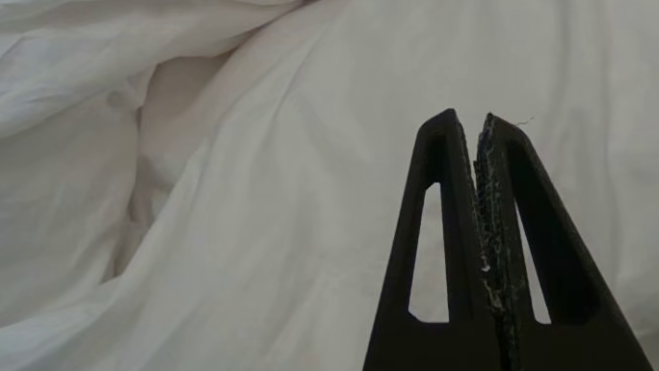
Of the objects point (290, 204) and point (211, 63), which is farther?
point (211, 63)

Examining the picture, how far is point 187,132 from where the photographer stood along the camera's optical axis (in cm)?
39.5

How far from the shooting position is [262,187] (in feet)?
1.152

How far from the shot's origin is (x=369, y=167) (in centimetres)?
33.3

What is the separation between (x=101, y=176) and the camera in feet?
1.230

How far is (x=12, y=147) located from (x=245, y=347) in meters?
0.142

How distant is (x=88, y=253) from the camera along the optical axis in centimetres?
35.8

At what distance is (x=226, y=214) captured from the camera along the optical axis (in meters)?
0.348

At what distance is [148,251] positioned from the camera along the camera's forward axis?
1.093 feet

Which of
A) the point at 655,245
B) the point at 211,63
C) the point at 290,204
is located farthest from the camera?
the point at 211,63

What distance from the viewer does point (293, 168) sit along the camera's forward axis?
13.75 inches

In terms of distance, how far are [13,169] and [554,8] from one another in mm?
287

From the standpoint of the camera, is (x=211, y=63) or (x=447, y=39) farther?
(x=211, y=63)

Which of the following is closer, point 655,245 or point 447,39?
point 655,245

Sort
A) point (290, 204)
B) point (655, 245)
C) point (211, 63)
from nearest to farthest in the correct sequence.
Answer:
point (655, 245)
point (290, 204)
point (211, 63)

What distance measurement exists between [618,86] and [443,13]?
0.114m

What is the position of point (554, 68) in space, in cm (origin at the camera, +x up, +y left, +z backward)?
(6.2, -12.0, -31.6)

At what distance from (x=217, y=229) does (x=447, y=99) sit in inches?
5.51

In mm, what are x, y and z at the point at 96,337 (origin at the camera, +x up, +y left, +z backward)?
(-68, 102, -302)

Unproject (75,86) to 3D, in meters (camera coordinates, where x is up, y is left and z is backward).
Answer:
(0.047, 0.117, -0.312)

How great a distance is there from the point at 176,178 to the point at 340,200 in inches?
4.48

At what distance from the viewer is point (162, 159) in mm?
393

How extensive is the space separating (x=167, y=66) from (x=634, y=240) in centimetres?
30.4
